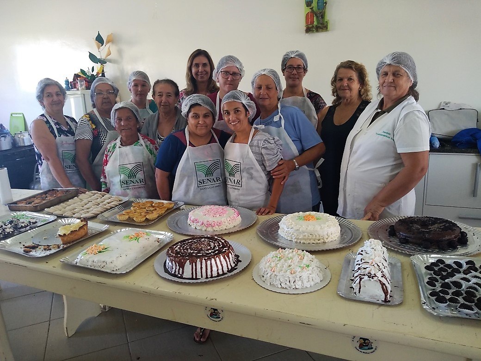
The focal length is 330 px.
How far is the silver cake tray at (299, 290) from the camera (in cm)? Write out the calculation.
Edges: (252, 277), (331, 278)
Actual span ≈ 29.8 cm
Span in the image = √((331 - 252)² + (278 - 277)²) = 79 px
Distance from the camera = focal length × actual span / span in the image = 330 × 29.8 / 79 = 124.5 cm
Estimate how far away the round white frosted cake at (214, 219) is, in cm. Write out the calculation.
Edges: (187, 218), (241, 218)
Actual span ≈ 30.5 cm
Span in the image = 241 - 187 = 54 px
Distance from the camera = focal length × actual span / span in the image = 330 × 30.5 / 54 = 186.4 cm
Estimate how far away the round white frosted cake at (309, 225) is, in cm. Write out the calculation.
Edges: (278, 230), (340, 229)
Actual span ≈ 31.1 cm
Span in the image = √((340 - 278)² + (230 - 229)²) = 62 px
Distance from the camera = focal length × actual span / span in the image = 330 × 31.1 / 62 = 165.5 cm
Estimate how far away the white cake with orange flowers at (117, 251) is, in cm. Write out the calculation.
Edges: (75, 263), (159, 239)
Actual span ≈ 40.4 cm
Span in the image = √((159 - 75)² + (263 - 239)²) = 87 px
Distance from the camera = focal length × actual span / span in the image = 330 × 40.4 / 87 = 153.2 cm
